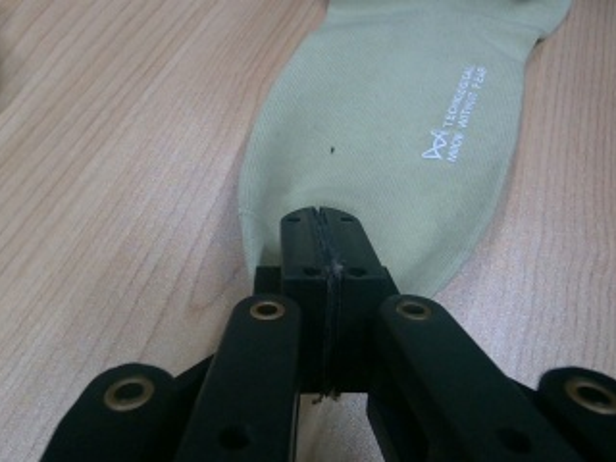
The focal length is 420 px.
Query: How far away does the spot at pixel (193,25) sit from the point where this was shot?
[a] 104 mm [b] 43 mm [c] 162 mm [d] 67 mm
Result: [c]
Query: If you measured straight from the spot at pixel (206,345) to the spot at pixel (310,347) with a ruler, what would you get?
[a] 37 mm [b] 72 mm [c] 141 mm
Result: [a]
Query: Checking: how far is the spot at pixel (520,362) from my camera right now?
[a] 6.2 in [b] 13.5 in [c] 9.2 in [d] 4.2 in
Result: [d]
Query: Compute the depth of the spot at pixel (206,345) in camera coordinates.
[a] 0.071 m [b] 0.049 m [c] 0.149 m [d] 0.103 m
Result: [d]
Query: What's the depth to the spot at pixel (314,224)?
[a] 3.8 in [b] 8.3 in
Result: [a]
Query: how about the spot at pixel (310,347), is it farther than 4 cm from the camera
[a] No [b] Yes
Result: [b]
